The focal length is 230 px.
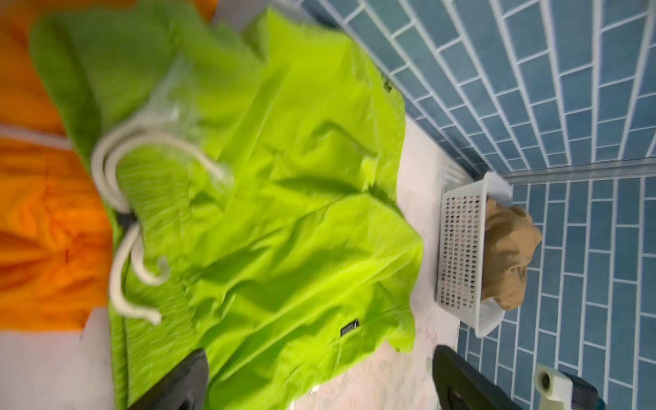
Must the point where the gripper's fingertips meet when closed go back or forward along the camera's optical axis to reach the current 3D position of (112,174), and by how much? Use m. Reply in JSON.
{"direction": "forward", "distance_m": 0.041}

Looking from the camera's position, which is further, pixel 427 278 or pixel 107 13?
pixel 427 278

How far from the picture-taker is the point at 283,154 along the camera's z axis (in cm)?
28.4

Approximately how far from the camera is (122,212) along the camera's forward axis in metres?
0.146

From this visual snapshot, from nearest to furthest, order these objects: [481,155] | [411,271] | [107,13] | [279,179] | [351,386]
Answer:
1. [107,13]
2. [279,179]
3. [351,386]
4. [411,271]
5. [481,155]

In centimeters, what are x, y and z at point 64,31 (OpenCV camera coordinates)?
(-15.3, -10.7, 13.8)

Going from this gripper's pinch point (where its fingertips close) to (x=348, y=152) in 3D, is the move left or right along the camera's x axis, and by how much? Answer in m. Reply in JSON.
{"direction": "right", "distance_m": 0.041}

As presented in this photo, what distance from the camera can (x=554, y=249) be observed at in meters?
0.640

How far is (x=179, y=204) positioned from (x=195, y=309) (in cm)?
10.3

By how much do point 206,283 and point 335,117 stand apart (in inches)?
10.19

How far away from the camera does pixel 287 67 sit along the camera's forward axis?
0.282m

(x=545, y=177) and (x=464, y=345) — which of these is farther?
(x=464, y=345)

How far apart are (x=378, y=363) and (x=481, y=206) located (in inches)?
14.91

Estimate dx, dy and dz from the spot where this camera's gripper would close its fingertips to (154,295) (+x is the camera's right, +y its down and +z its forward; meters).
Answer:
(-0.132, 0.004, 0.090)

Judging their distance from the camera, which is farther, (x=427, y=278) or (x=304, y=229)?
(x=427, y=278)

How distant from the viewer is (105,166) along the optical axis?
13.4cm

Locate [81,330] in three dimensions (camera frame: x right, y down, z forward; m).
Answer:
(-0.192, 0.082, 0.184)

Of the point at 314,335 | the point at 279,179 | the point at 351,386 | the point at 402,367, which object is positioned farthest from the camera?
the point at 402,367

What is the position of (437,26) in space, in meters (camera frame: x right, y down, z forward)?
(0.155, -0.241, 0.305)

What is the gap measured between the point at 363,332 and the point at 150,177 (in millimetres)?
356

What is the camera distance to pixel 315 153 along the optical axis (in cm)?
30.9

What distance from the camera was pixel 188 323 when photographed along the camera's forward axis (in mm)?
206

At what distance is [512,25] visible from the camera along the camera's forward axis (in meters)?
0.290

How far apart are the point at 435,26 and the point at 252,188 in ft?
1.022

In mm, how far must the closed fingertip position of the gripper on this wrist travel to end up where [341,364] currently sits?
315

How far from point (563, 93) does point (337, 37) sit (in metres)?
0.386

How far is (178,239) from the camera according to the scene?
0.182 m
